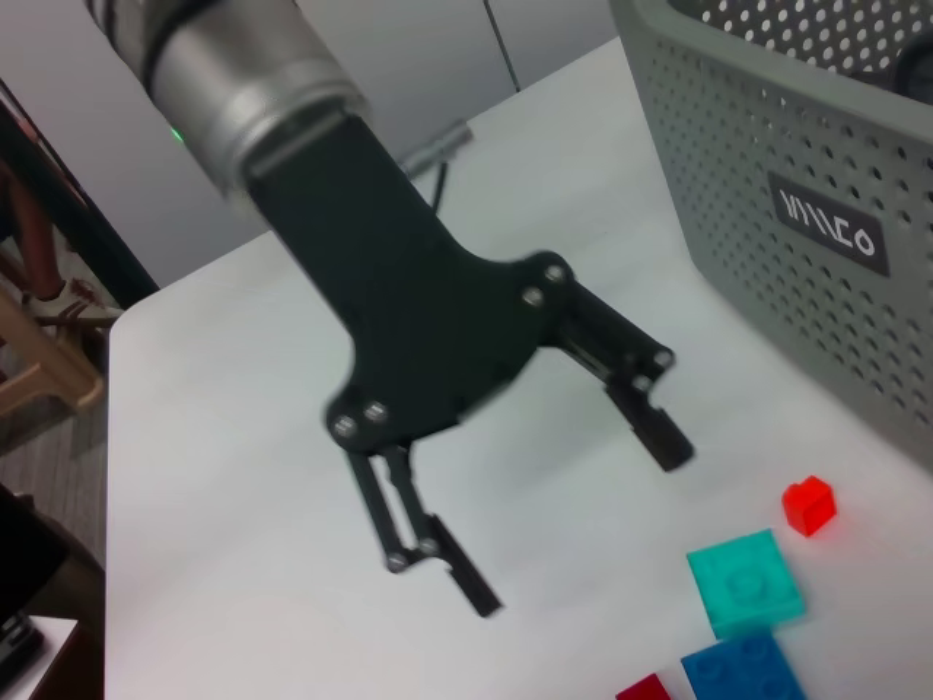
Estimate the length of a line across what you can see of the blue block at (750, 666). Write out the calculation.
Real span ~ 3.3 cm
Edge pixels: (684, 666), (787, 666)
Apparent span = 787 - 684 = 103 px
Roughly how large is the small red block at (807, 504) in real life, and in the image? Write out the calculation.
Real span ~ 1.9 cm
Edge pixels: (789, 521), (828, 487)
Apparent span = sqrt((828 - 789)**2 + (521 - 487)**2) = 52 px
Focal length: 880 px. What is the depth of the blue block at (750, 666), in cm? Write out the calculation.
Distance = focal length * real span / apparent span = 880 * 3.3 / 103 = 28.2 cm
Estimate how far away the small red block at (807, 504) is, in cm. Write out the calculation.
Distance = focal length * real span / apparent span = 880 * 1.9 / 52 = 32.2 cm
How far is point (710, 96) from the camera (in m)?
0.317
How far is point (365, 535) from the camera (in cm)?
41.4
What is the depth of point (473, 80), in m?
0.806
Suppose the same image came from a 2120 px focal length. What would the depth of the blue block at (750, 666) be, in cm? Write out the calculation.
Distance = focal length * real span / apparent span = 2120 * 3.3 / 103 = 67.9 cm
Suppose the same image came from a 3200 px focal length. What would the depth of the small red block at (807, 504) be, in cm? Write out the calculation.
Distance = focal length * real span / apparent span = 3200 * 1.9 / 52 = 116.9 cm
